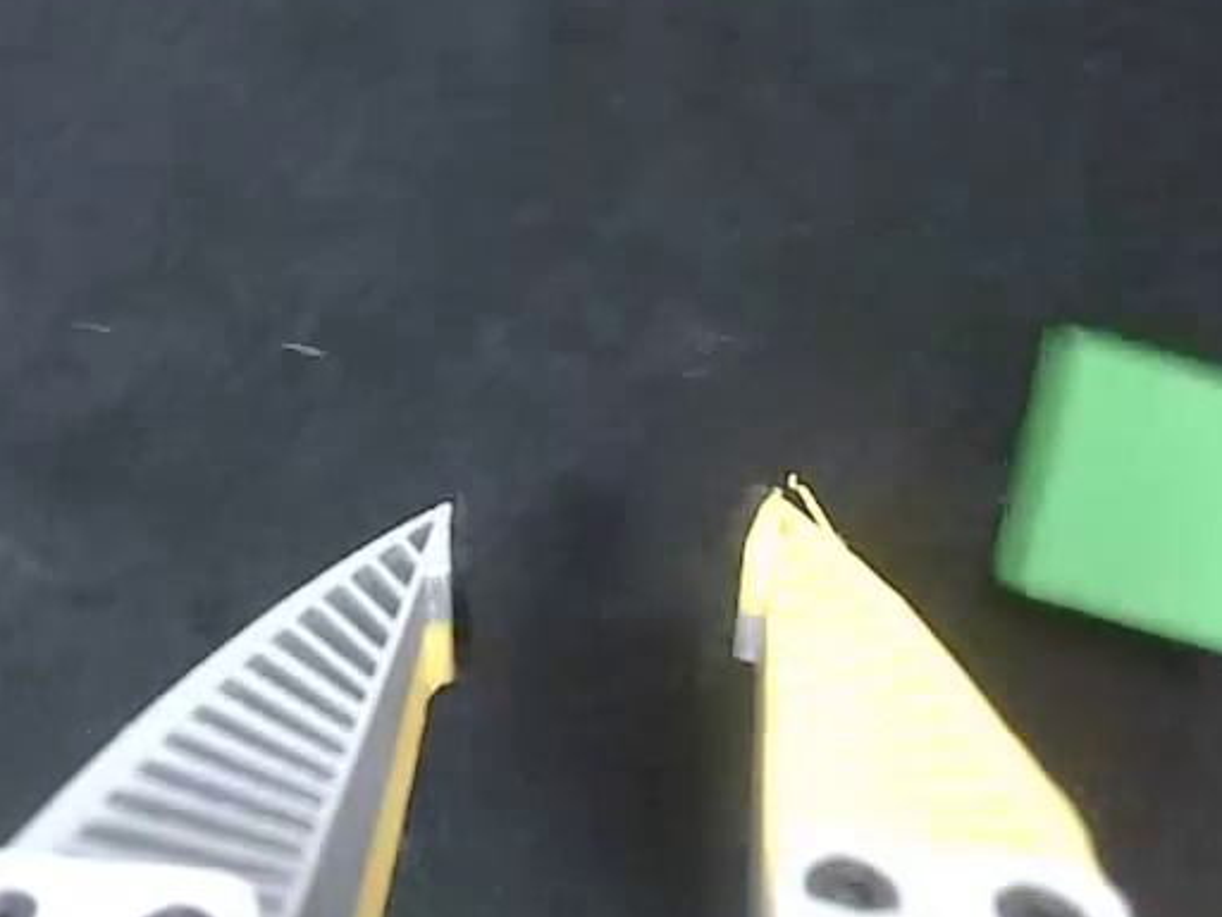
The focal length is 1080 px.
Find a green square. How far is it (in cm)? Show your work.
Position in the image: (1151, 490)
Edges: (1113, 622), (1186, 358)
Span in the image = sqrt((1186 - 1113)^2 + (622 - 358)^2) = 274 px
Real span ≈ 3.8 cm
Depth = focal length * real span / span in the image = 1080 * 3.8 / 274 = 15.0 cm
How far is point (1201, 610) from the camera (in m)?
0.149
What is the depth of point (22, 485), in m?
0.147
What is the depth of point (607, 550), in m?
0.153
